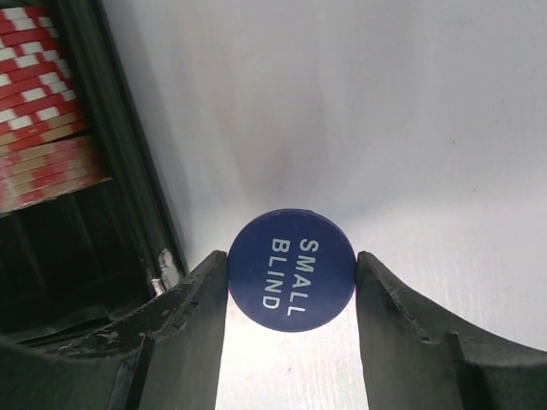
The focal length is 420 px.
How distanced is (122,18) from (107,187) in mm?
67

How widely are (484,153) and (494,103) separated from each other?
2.0cm

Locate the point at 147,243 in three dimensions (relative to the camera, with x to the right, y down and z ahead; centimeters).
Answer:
(-4.5, 1.4, 15.3)

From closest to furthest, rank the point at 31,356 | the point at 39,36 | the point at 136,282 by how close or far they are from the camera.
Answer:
1. the point at 31,356
2. the point at 39,36
3. the point at 136,282

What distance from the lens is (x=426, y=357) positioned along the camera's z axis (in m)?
0.066

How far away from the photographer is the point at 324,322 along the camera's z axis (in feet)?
0.489

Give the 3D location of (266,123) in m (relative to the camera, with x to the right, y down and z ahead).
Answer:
(-0.003, -0.033, 0.172)

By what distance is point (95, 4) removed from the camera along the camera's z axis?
155 millimetres

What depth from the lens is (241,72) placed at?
16.9 centimetres

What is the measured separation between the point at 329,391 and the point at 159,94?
0.157 meters

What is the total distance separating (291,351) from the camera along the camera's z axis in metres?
0.195

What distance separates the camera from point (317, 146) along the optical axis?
0.173 m

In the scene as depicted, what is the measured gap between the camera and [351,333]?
0.190 meters

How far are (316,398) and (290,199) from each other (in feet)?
0.329

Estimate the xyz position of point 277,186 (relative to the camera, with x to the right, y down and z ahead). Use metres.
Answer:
(0.002, -0.008, 0.178)

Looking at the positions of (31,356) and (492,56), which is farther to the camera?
(492,56)

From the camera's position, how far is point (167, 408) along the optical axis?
0.072 metres

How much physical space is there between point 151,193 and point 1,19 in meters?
0.072

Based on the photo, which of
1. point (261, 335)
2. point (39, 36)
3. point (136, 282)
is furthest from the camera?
point (261, 335)

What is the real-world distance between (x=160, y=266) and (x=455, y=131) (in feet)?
0.419

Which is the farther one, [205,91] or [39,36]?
[205,91]

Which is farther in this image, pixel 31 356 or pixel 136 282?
pixel 136 282

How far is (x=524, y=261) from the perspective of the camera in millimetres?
175
